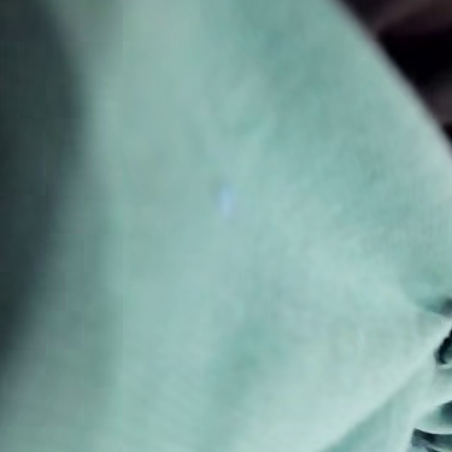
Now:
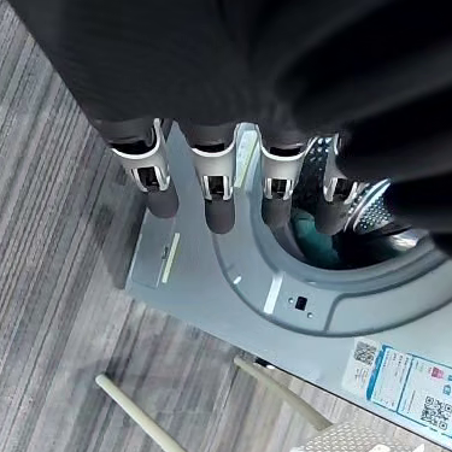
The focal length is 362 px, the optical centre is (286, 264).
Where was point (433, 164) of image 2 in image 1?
on the gripper
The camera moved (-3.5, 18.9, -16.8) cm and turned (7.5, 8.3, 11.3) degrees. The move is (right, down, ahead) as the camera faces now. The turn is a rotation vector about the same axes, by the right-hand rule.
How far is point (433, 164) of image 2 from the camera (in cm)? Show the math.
In image 1: it moves with the camera, so can't triangulate
Estimated depth ~ 6.1 cm
